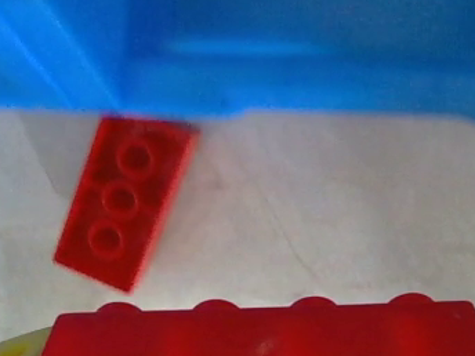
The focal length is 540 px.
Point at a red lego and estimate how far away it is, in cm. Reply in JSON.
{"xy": [138, 159], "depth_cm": 19.0}
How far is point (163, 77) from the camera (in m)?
0.146
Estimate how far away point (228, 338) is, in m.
0.076
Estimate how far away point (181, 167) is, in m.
0.191
